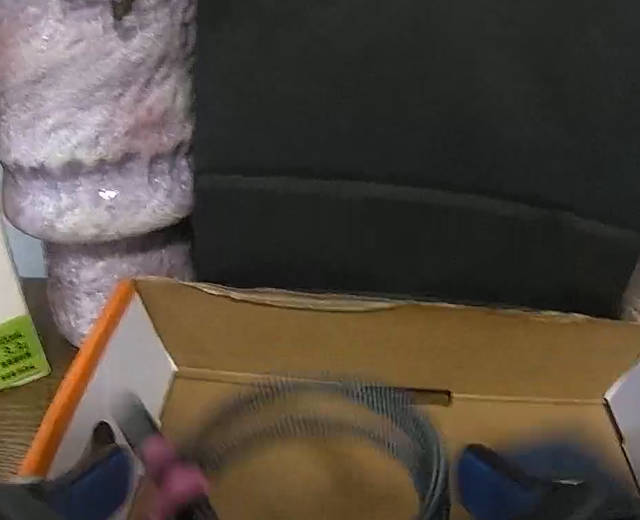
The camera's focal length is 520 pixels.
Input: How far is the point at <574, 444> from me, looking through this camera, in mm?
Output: 277mm
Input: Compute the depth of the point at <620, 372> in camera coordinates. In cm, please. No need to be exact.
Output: 29cm
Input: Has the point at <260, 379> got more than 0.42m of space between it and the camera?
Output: no
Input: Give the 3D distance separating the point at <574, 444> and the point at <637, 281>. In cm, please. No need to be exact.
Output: 11cm
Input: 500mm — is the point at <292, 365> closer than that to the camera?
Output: yes
